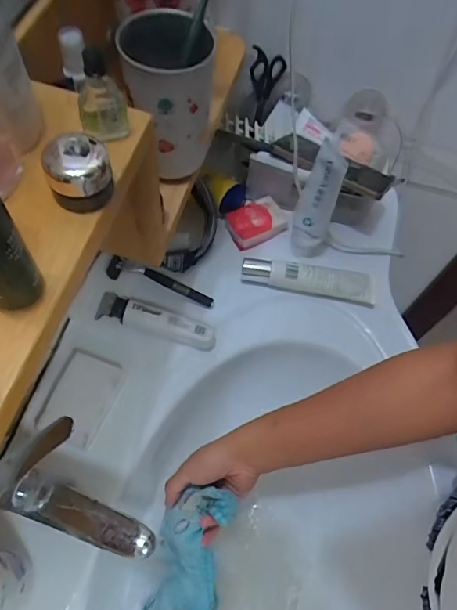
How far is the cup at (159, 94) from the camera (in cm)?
39.1
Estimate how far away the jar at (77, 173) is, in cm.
24.7
